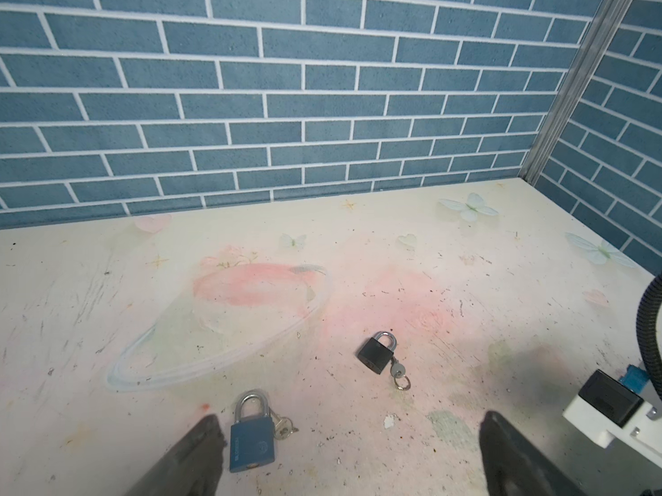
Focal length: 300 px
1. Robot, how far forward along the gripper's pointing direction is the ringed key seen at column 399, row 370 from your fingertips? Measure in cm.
roughly 18.9 centimetres
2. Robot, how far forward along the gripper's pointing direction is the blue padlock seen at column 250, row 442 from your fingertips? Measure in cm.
roughly 11.0 centimetres
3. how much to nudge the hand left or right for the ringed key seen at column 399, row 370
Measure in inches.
right 2.4 inches
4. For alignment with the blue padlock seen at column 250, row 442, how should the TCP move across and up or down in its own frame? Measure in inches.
left 3.4 inches; down 6.9 inches
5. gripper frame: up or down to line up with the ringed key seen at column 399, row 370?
down
